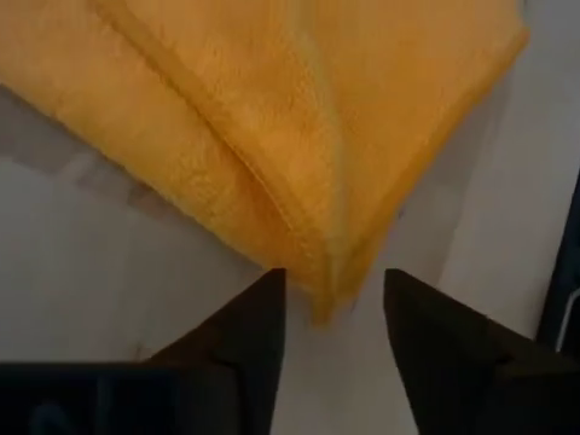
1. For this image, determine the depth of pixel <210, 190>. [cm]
10.8 centimetres
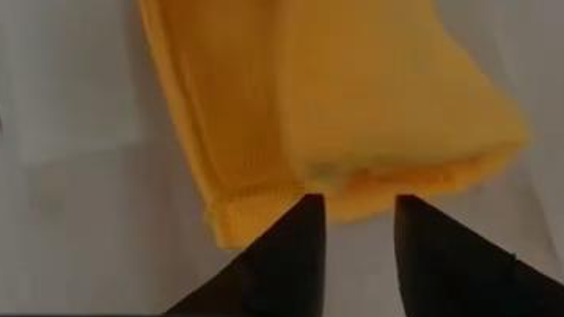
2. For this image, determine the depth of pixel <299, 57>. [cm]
12.8 centimetres
